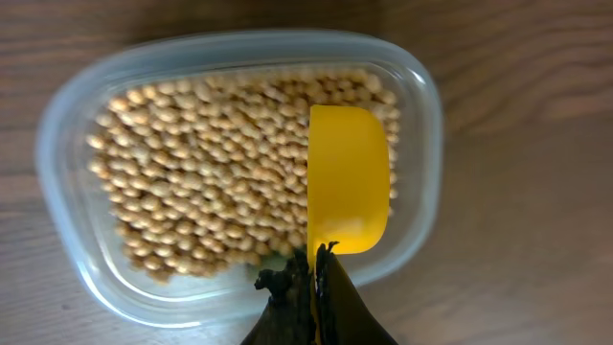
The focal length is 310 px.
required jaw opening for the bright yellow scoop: 3.1 centimeters
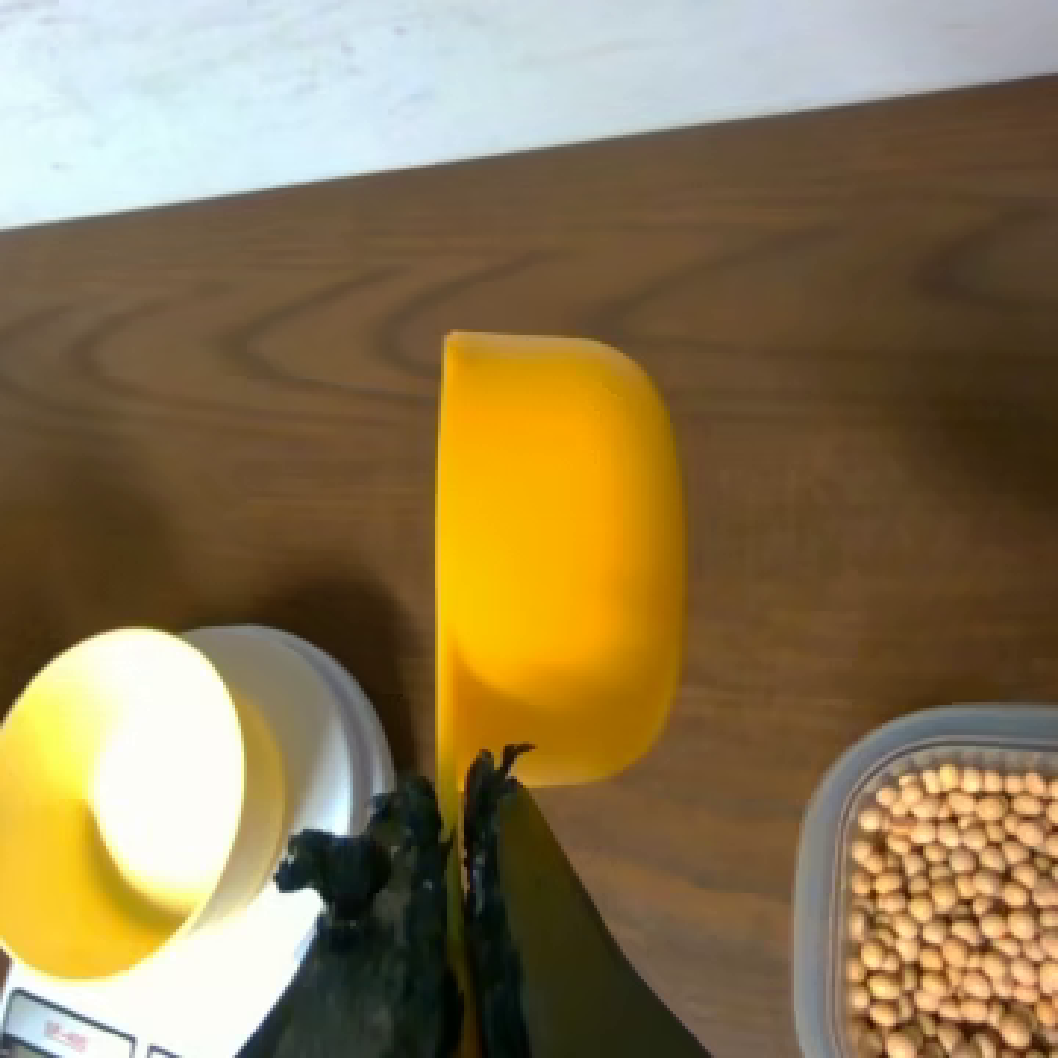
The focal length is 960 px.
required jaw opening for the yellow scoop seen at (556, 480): 3.0 centimeters
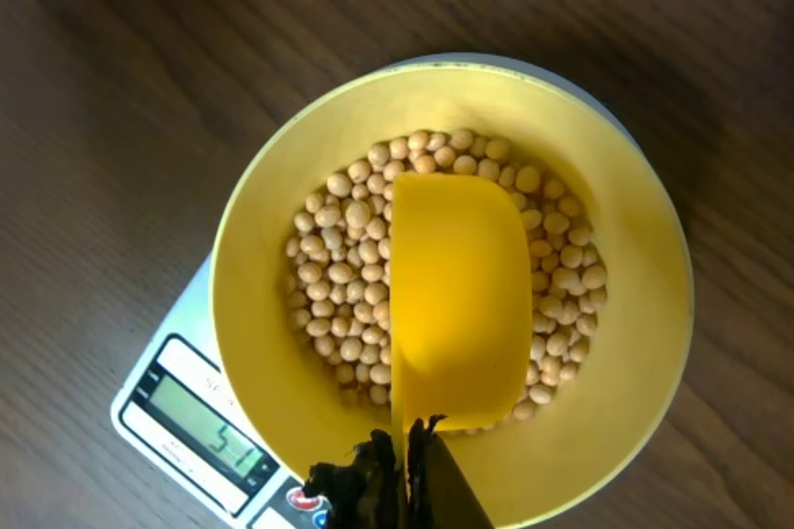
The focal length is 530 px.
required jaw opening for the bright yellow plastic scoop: 3.2 centimeters
